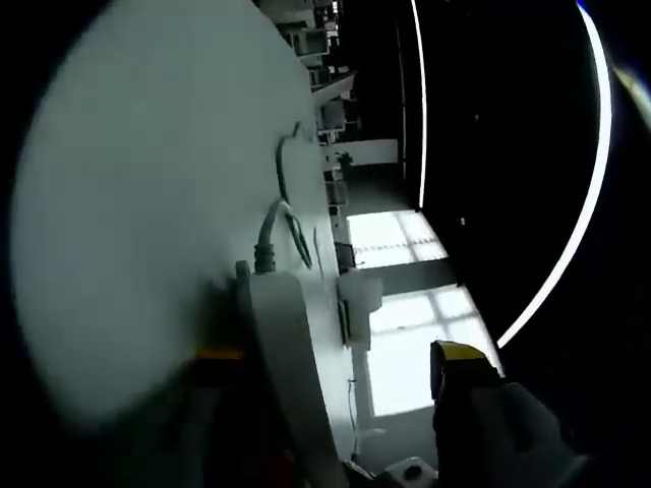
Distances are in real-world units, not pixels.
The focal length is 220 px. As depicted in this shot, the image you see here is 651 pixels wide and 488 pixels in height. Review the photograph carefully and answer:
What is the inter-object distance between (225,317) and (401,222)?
15.674 feet

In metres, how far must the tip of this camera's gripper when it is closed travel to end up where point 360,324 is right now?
1.089

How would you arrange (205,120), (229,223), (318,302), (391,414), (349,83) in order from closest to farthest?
1. (205,120)
2. (229,223)
3. (318,302)
4. (349,83)
5. (391,414)

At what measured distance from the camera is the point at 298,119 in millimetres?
414

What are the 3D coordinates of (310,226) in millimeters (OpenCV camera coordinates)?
(-63, -41, 475)

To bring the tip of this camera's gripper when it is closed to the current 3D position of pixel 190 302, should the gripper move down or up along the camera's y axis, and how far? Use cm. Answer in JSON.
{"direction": "up", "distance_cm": 2.4}

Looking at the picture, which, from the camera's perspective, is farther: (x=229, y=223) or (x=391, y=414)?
(x=391, y=414)

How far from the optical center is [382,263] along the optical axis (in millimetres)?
3777

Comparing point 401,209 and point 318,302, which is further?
point 401,209

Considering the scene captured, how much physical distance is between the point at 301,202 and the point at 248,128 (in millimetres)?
240

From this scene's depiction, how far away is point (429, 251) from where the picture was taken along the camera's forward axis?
383.8cm

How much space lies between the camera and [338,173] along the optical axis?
3522 mm

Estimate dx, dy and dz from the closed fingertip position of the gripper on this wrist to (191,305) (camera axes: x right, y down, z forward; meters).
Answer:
(-0.064, -0.023, -0.047)

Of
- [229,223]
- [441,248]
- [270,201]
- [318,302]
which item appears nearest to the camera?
[229,223]

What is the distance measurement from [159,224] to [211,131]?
71 mm

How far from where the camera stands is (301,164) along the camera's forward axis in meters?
0.423

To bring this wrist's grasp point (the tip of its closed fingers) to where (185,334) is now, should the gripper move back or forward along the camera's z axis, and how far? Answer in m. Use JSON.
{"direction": "back", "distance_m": 0.056}

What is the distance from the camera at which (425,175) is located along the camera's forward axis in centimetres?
398.9

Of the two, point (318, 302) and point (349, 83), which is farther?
point (349, 83)

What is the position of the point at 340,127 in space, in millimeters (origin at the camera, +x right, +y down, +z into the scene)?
(20, -1628, 2661)

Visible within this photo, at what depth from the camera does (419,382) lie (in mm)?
2124

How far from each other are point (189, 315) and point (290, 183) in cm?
26.9

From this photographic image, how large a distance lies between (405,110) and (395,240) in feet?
10.490

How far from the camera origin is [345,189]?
3.378 m

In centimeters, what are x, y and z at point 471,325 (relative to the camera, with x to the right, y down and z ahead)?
(195.3, 119.7, 254.3)

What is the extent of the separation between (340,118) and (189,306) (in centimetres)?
304.5

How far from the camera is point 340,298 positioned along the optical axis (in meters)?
1.154
